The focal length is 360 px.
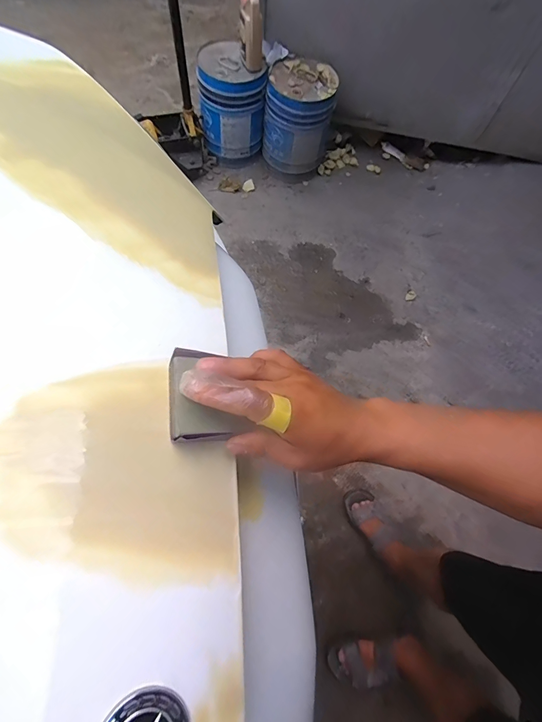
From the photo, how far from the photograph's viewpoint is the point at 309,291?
136.6 cm

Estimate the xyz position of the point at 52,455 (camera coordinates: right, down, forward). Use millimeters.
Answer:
(-154, 66, 252)

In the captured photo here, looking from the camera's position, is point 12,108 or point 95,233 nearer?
point 95,233

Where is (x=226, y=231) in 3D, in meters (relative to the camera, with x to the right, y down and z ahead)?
(-0.171, -0.498, 1.378)

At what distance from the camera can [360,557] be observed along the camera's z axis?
1023 millimetres

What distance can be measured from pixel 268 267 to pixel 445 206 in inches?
31.44

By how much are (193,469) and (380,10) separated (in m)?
1.613

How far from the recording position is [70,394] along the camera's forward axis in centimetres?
27.3

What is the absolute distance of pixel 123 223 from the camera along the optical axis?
36.3 centimetres

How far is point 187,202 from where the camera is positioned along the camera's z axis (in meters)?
0.428

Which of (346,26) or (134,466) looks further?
(346,26)

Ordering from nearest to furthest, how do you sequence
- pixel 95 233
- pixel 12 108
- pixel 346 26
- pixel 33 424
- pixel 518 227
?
pixel 33 424
pixel 95 233
pixel 12 108
pixel 346 26
pixel 518 227

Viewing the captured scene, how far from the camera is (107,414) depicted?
0.917 feet

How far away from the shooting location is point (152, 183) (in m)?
0.416

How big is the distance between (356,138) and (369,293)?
77.8 centimetres

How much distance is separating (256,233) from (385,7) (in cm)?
82.9

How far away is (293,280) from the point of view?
137.2 centimetres

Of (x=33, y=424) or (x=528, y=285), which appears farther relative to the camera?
(x=528, y=285)

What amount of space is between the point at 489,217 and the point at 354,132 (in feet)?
2.242

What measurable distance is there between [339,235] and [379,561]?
46.31 inches

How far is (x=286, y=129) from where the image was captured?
4.398 feet

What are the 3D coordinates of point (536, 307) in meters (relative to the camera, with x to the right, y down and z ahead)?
(0.993, -0.201, 1.344)

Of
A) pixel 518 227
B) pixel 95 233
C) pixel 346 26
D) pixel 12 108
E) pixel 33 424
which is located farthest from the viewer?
pixel 518 227
